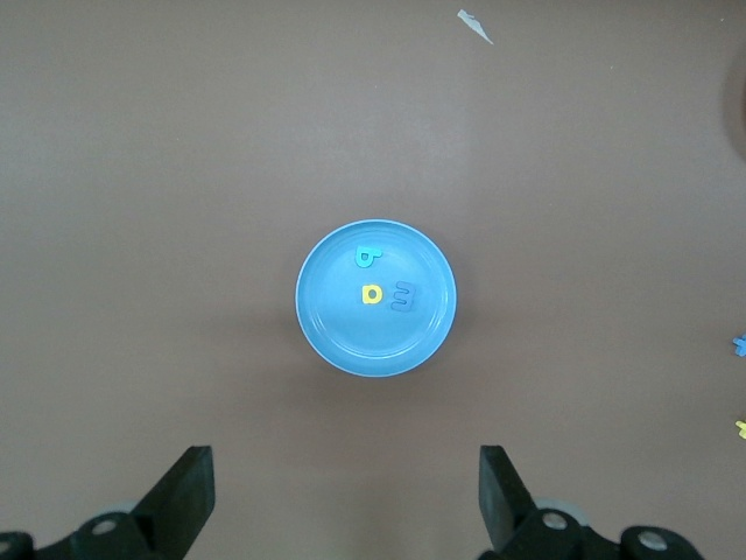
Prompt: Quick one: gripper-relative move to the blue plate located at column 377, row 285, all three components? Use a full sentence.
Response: Using the gripper's own axes, the move from the fingertips to the blue plate is 1.0cm to the right, 2.6cm up and 41.0cm forward.

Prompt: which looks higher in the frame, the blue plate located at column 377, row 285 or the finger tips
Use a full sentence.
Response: The blue plate located at column 377, row 285 is higher in the frame.

